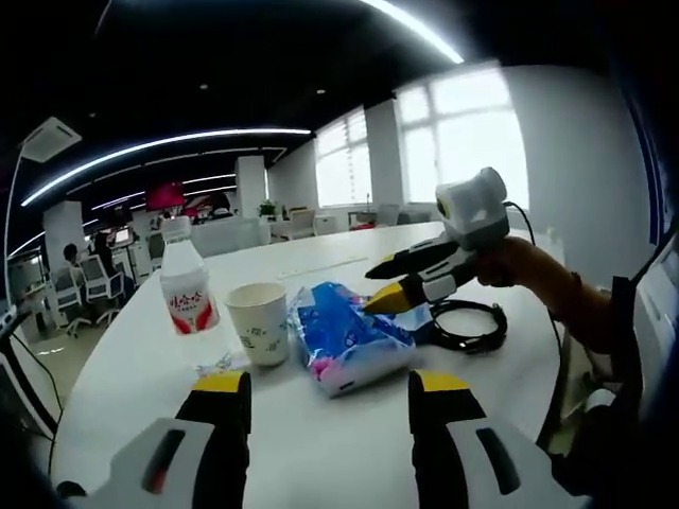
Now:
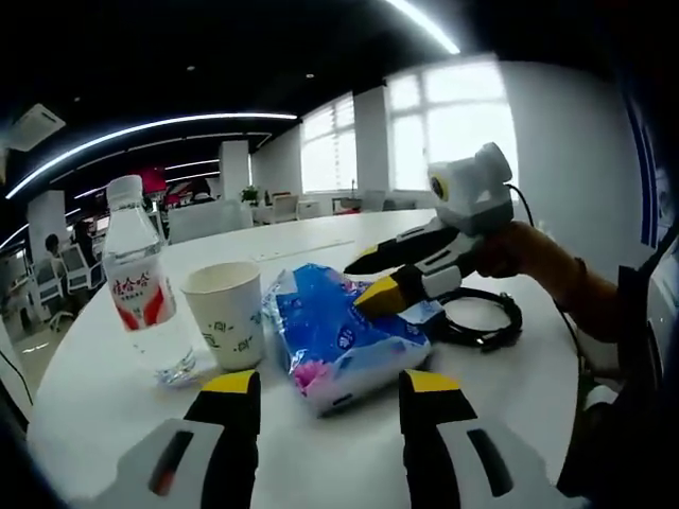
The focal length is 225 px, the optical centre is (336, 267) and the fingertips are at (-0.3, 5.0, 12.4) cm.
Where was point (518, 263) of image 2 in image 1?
[513, 276]
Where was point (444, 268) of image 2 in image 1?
[441, 277]
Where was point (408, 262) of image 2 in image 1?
[413, 271]
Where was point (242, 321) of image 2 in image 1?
[273, 328]
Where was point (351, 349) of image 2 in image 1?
[354, 345]
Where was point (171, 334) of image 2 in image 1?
[211, 338]
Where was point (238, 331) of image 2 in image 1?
[269, 335]
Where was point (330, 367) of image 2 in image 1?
[338, 360]
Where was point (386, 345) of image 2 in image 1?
[382, 344]
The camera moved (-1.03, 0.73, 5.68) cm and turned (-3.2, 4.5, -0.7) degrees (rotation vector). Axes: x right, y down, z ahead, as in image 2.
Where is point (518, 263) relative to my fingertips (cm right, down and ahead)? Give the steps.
Match in image 1: (513, 276)
Lens distortion: too large to triangulate
Depth by eye ≈ 17.4 cm
Right of the camera ≈ 18.6 cm
Down from the camera ≈ -0.4 cm
Offset = (right, down, depth) − fingertips = (18.6, -0.4, 17.4) − (-0.3, 5.0, 12.4) = (18.9, -5.4, 5.0) cm
Is that point where the fingertips would close? no
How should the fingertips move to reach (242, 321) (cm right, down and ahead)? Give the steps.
Match in image 1: (273, 328)
Lens distortion: too large to triangulate
Depth by eye ≈ 15.9 cm
Right of the camera ≈ -7.2 cm
Down from the camera ≈ 4.2 cm
Offset = (right, down, depth) − fingertips = (-7.2, 4.2, 15.9) − (-0.3, 5.0, 12.4) = (-6.9, -0.8, 3.5) cm
Is that point where the fingertips would close? no
